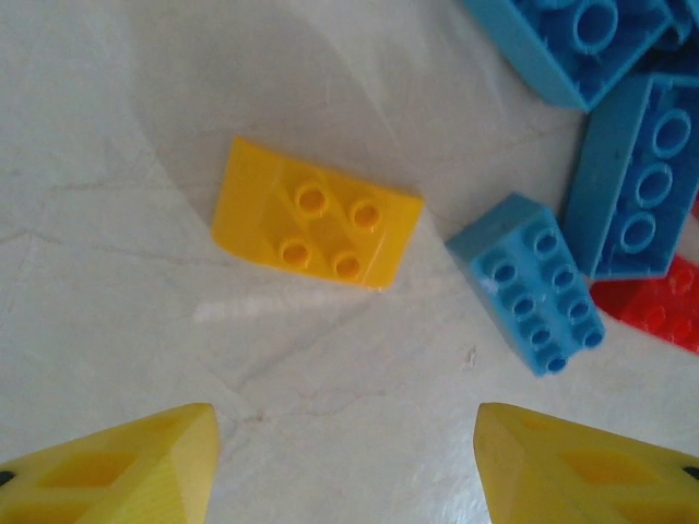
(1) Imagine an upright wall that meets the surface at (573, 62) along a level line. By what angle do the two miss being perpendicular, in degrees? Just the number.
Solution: 5
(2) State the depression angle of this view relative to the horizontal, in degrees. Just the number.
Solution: 64
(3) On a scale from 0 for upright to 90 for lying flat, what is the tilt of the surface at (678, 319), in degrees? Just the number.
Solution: 85
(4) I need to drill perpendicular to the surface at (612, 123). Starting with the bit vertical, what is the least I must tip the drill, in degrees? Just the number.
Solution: 89
